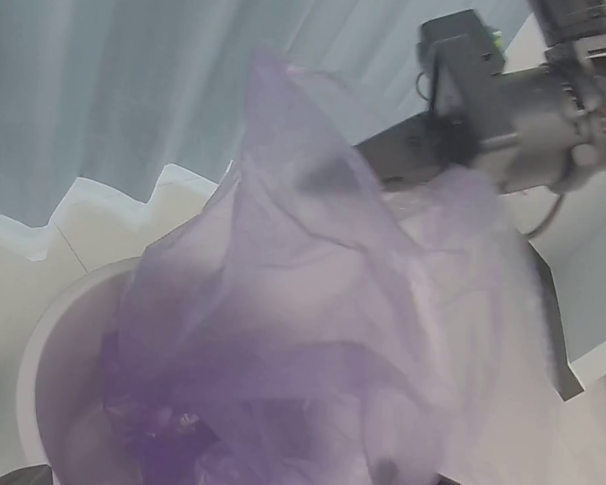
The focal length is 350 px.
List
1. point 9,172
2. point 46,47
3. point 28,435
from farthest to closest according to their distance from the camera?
point 9,172 > point 46,47 > point 28,435

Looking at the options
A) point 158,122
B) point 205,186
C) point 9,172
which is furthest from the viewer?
point 205,186

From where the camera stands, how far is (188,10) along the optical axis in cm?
40.8

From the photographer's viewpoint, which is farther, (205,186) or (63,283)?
(205,186)

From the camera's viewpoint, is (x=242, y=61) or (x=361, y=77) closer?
(x=242, y=61)

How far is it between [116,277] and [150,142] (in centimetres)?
36.5

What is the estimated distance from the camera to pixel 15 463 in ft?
0.783

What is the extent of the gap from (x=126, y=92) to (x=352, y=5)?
0.510 metres

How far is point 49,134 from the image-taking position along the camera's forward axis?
13.56 inches

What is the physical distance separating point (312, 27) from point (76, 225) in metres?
0.611

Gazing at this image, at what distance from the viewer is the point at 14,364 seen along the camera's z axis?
307 mm

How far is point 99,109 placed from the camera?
471 mm

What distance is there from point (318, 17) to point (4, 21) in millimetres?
591

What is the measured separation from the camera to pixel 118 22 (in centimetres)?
39.7

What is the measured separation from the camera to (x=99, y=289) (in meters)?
0.217

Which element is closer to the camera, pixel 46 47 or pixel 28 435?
pixel 28 435

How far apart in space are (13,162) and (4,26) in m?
0.177

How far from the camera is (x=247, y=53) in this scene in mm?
598

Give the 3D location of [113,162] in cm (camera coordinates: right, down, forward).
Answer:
(-31.4, -14.7, 53.2)

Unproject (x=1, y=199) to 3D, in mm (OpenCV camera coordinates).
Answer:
(-421, -79, 377)

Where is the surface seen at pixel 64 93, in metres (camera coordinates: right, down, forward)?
(-0.270, -0.191, 0.339)

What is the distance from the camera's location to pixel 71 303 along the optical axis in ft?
0.623

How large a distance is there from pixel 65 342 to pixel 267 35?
1.952 ft
